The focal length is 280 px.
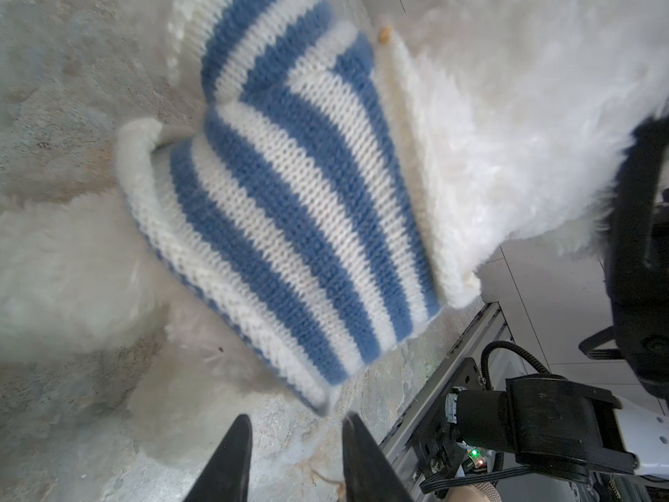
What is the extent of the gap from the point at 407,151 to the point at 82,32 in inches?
11.32

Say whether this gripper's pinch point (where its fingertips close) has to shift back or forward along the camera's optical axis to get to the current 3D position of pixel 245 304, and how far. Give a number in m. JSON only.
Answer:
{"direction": "back", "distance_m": 0.017}

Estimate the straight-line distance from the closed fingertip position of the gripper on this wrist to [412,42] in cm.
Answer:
11.9

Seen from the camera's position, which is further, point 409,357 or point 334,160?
point 409,357

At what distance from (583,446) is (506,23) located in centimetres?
35.1

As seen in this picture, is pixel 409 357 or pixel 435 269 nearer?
pixel 435 269

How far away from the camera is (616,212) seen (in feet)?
0.43

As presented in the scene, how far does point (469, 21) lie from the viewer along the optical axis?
89mm

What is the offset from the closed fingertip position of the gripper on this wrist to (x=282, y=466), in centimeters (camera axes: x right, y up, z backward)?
(-2.9, -10.7, -12.4)

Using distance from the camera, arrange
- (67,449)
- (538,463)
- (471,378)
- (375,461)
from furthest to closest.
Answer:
1. (471,378)
2. (538,463)
3. (67,449)
4. (375,461)

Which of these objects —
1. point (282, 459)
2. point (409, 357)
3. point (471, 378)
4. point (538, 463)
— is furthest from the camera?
point (471, 378)

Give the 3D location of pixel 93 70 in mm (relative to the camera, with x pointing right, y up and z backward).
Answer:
(-188, 132, -202)

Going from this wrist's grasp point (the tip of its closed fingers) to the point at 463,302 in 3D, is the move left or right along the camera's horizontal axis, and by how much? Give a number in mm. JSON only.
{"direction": "right", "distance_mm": 55}

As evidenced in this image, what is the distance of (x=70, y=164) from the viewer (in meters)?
0.17

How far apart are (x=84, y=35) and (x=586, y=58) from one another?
31.0cm

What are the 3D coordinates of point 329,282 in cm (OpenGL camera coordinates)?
(-0.2, -0.9, -8.0)

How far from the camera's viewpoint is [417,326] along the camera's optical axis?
101 millimetres

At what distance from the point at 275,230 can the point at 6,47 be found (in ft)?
0.84

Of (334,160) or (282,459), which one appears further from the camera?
(282,459)

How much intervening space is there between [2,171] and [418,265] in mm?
238

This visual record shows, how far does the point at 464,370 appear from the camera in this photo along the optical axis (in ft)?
1.44

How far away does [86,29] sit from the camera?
0.681ft

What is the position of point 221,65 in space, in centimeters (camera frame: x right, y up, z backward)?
(-3.1, 4.7, -7.6)

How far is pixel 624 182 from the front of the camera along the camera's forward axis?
0.399 feet

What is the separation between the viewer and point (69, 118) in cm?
18.0

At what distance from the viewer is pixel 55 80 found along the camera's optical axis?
18.1 centimetres

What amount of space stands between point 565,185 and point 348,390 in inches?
9.68
